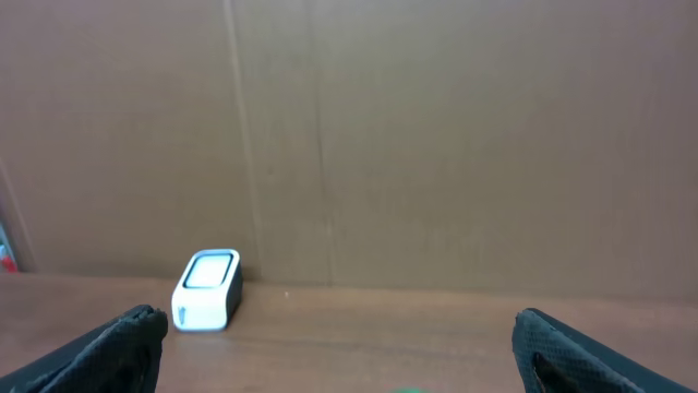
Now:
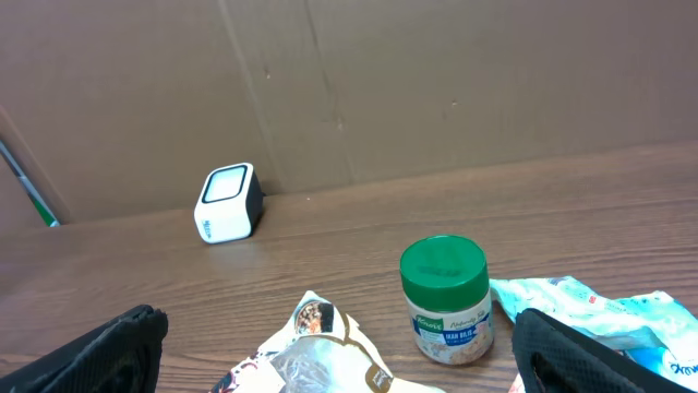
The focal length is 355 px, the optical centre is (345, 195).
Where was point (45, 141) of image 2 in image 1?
[32, 186]
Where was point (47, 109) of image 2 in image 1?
[45, 158]
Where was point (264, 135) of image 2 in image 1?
[255, 225]
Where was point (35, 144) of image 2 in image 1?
[20, 187]
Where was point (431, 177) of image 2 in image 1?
[408, 294]
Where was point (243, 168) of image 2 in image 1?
[229, 256]
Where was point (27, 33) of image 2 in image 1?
[50, 91]
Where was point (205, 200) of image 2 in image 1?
[186, 284]
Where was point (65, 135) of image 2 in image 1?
[55, 185]
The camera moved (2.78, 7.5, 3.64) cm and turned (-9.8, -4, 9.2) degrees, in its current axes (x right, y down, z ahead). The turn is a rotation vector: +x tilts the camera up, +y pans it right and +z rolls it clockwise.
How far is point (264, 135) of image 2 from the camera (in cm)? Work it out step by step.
Same point in image 1: (255, 225)
Lens distortion: small
Without the rotation = (255, 225) rotated by (9.8, 4, -9.2) degrees = (282, 176)
Disparity in y = 176 − 135 = 41 px
Pixels from centre = 176 − 195 = -19 px
Depth = (focal length × move down − pixels from centre × move ahead) / disparity = (355 × 7.5 − (-19) × 3.64) / 41 = (2662.5 − (-69.16)) / 41 = 2731.66 / 41 = 66.6 cm
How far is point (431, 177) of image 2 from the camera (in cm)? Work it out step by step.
Same point in image 1: (408, 294)
Lens distortion: small
Without the rotation = (408, 294) rotated by (9.8, 4, -9.2) degrees = (442, 219)
Disparity in y = 219 − 177 = 42 px
Pixels from centre = 219 − 195 = 24 px
Depth = (focal length × move down − pixels from centre × move ahead) / disparity = (355 × 7.5 − 24 × 3.64) / 42 = (2662.5 − 87.36) / 42 = 2575.14 / 42 = 61.3 cm
